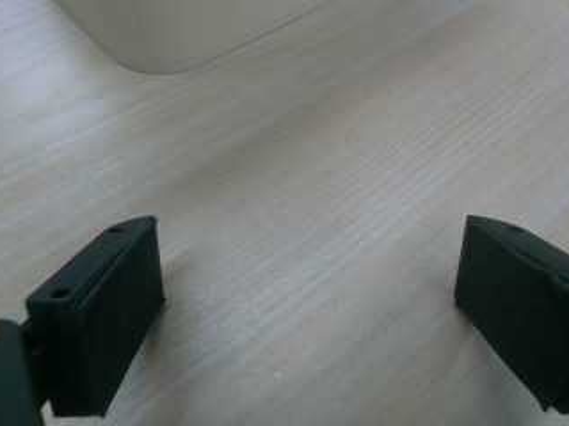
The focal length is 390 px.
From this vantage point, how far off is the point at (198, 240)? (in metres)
0.113m

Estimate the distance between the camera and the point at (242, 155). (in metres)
0.128m

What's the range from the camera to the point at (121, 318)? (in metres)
0.070m

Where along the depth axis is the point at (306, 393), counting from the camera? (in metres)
0.095m

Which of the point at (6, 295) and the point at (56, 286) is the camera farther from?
The point at (6, 295)

